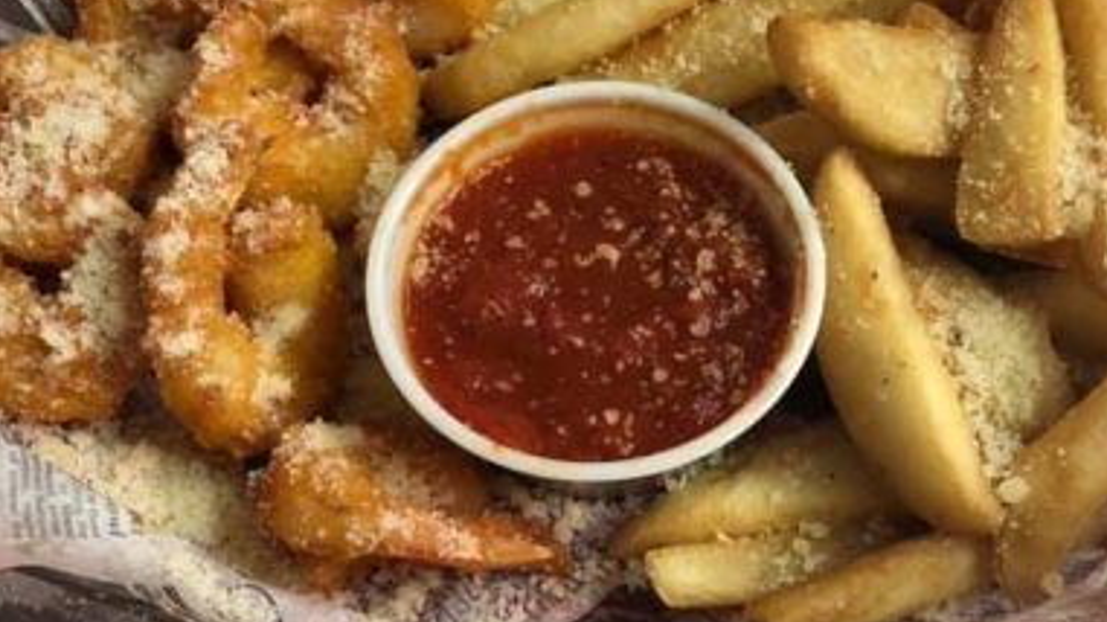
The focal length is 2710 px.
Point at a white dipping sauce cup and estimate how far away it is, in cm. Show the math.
Position in the image: (585, 117)
Opposite edges: (370, 274), (817, 233)
Span in the image = sqrt((817 - 370)**2 + (274 - 233)**2) = 449 px
Real span ~ 6.8 cm
Depth = focal length * real span / span in the image = 2710 * 6.8 / 449 = 41.0 cm
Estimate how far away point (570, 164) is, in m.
0.41
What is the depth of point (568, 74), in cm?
41.5
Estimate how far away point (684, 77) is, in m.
0.41
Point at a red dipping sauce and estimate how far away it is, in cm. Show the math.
Position in the image: (597, 295)
Opposite edges: (405, 315), (794, 277)
Span in the image = sqrt((794 - 405)**2 + (315 - 277)**2) = 391 px
Real span ~ 5.8 cm
Depth = focal length * real span / span in the image = 2710 * 5.8 / 391 = 40.2 cm
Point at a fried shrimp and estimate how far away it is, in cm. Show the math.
Position in the image: (239, 300)
Opposite edges: (219, 129), (257, 451)
Span in the image = sqrt((257 - 219)**2 + (451 - 129)**2) = 324 px
Real span ~ 4.8 cm
Depth = focal length * real span / span in the image = 2710 * 4.8 / 324 = 40.1 cm
